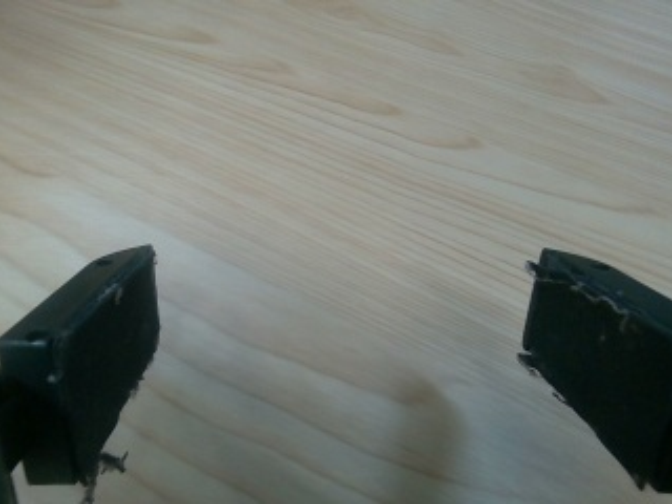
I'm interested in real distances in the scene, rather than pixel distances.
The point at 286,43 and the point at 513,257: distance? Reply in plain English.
Measured in 3D, the distance from the point at 286,43 to the point at 513,257 is 128 mm.
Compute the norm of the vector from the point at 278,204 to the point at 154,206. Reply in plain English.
The point at 278,204 and the point at 154,206 are 38 mm apart.
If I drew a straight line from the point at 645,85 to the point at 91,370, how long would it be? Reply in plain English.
In the real scene, the point at 645,85 and the point at 91,370 are separated by 255 mm, point to point.
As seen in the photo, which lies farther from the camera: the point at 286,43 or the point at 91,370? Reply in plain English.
Of the point at 286,43 and the point at 91,370, the camera is farther from the point at 286,43.
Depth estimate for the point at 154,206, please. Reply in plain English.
From where the picture was taken, the point at 154,206 is about 135 mm away.
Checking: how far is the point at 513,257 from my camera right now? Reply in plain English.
The point at 513,257 is at a depth of 150 mm.
